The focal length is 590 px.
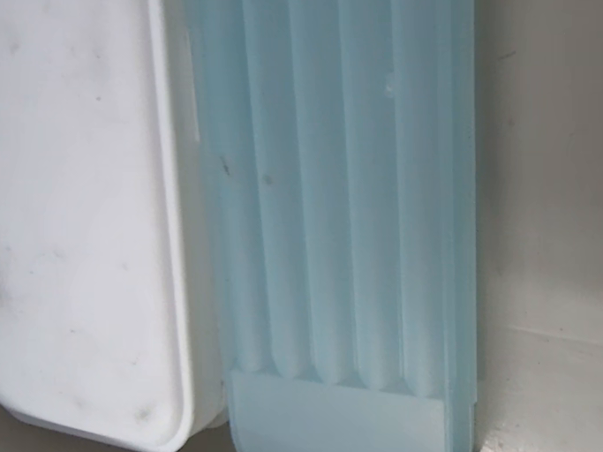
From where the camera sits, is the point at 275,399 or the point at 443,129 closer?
the point at 443,129

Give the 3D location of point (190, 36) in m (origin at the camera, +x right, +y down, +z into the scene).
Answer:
(-0.026, -0.043, 0.164)

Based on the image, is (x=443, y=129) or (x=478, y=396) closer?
(x=443, y=129)

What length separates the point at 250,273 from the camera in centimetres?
16.8

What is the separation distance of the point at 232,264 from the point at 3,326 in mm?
80

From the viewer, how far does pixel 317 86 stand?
151 mm

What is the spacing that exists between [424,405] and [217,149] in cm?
8.3

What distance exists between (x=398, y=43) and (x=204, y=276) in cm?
8.0

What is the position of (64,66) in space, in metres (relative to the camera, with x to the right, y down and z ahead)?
(-0.058, -0.036, 0.172)

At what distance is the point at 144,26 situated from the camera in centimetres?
15.9

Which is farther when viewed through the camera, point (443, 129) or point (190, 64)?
point (190, 64)

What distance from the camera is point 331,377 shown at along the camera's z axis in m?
0.161

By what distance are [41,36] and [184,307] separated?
7.3cm

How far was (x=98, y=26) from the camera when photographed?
164 mm

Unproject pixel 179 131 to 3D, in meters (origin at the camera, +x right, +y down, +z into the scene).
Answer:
(-0.029, -0.021, 0.165)

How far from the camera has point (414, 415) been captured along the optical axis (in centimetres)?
15.1

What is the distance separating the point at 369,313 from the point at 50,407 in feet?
0.365

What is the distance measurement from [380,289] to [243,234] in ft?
0.134

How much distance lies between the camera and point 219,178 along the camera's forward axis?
16.7 cm

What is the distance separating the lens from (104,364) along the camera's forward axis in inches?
7.29

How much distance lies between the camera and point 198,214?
0.561ft
